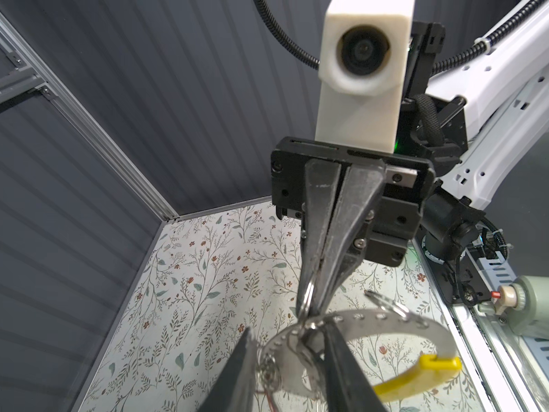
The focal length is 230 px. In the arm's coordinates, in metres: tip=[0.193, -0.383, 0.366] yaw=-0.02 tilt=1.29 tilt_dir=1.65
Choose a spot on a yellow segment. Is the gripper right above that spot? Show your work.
Yellow segment: pixel (431, 371)
Going straight down, the gripper lands at: (286, 340)
Error right in the picture ≈ 0.052 m
Error up in the picture ≈ -0.010 m
Picture right, in the arm's axes = (cos(yaw), sin(yaw)) = (cos(-0.02), sin(-0.02)) = (1.000, -0.020)
Picture up, in the arm's axes = (-sin(yaw), cos(yaw)) = (0.020, 1.000)
Move = error right * picture right + error up * picture up = 0.052 * (1.000, -0.020) + (-0.010) * (0.020, 1.000) = (0.052, -0.011) m
Target = tip + move = (0.193, -0.383) + (0.052, -0.011) = (0.245, -0.394) m
Distance to move = sqrt(0.052^2 + (-0.011)^2) = 0.053 m
Lined up (within 0.02 m)? 0.053 >= 0.02, so no
